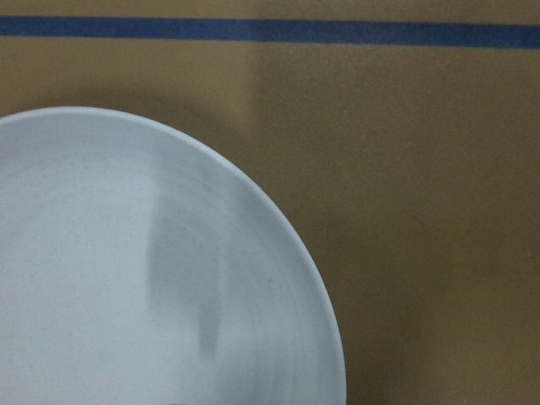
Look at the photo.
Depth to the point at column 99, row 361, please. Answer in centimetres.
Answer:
Depth: 19.0 cm.
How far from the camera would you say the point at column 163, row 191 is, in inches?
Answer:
About 7.1 in.
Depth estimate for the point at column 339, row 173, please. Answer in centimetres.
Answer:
17.9 cm or so.
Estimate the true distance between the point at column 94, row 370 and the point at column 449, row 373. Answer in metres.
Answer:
It comes to 0.168 m.
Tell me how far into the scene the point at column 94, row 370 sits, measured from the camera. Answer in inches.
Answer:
That's 7.5 in.
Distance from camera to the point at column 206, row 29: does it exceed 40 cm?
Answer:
No
